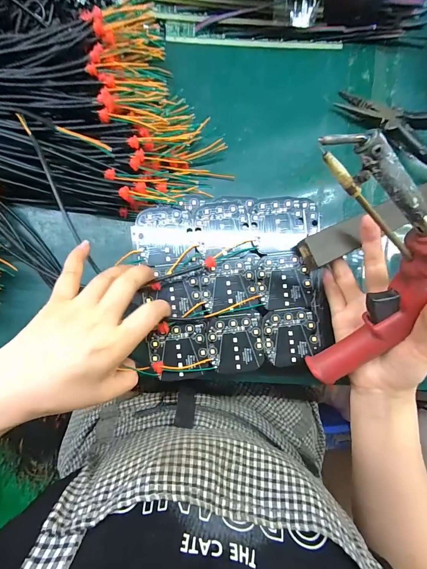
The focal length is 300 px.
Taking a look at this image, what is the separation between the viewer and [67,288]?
0.238 metres

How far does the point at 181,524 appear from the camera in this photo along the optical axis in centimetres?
17.2

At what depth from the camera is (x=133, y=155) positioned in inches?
12.25

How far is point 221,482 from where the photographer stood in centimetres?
20.2

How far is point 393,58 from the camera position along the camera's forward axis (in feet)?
1.216

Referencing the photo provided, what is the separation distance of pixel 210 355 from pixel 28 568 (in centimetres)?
18.6

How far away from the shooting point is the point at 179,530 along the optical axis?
6.67 inches

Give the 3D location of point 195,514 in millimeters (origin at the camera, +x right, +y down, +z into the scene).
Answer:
(-12, 152, 181)

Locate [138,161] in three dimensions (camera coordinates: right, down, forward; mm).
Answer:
(-72, -115, 311)

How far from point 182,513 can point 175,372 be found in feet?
0.388

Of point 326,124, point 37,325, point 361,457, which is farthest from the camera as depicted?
point 326,124

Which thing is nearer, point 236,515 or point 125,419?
point 236,515

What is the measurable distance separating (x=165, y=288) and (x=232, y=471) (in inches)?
6.53

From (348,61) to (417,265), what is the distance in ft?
0.929

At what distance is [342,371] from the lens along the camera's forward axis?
261 millimetres

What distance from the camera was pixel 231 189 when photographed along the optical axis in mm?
355

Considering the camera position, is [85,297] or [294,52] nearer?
[85,297]

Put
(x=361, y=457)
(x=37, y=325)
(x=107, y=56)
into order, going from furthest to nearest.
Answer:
(x=107, y=56) → (x=361, y=457) → (x=37, y=325)

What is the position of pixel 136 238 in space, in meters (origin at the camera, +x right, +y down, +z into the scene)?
(-0.072, -0.040, 0.292)

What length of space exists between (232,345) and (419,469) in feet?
0.700

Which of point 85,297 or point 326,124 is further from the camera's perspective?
point 326,124

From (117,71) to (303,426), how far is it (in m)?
0.483

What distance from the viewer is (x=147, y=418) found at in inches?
13.78
